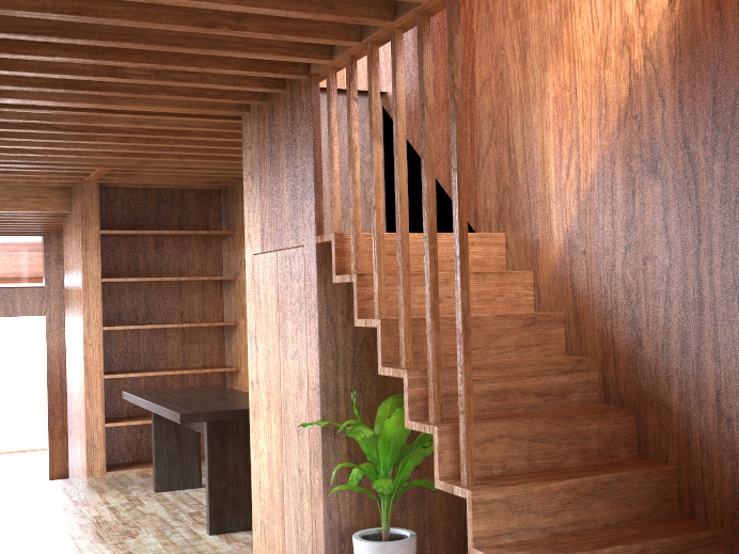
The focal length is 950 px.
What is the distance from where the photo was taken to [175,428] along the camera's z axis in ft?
21.9

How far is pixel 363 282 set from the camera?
371 centimetres

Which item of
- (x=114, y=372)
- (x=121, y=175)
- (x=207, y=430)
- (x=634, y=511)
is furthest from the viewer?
(x=114, y=372)

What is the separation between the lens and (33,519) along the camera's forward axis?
5855 millimetres

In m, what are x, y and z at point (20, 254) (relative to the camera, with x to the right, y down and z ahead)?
(-3.54, -0.23, 9.53)

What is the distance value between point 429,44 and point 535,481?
1512mm

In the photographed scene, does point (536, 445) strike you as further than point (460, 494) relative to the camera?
Yes

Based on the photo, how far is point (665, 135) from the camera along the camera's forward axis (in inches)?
131

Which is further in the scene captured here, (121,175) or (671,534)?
(121,175)

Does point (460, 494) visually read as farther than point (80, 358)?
No

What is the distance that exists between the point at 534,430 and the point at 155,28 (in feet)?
6.37

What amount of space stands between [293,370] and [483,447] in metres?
1.36

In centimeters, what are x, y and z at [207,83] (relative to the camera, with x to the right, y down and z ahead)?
(-72, -86, 422)

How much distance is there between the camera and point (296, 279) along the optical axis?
4.28 meters

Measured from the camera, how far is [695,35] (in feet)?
10.5

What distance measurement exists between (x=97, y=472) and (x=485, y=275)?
449 centimetres

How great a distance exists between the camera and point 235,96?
4568mm

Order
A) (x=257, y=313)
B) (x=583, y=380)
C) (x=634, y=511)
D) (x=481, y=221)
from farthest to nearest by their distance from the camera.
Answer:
(x=257, y=313)
(x=481, y=221)
(x=583, y=380)
(x=634, y=511)

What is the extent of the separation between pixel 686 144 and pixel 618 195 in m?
0.37

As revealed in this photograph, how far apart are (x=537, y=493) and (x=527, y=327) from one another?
0.89m

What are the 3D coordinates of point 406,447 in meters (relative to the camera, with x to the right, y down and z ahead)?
(0.15, 0.69, 3.82)

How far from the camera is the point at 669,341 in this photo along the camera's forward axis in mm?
3329

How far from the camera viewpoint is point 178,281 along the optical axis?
7.90 m
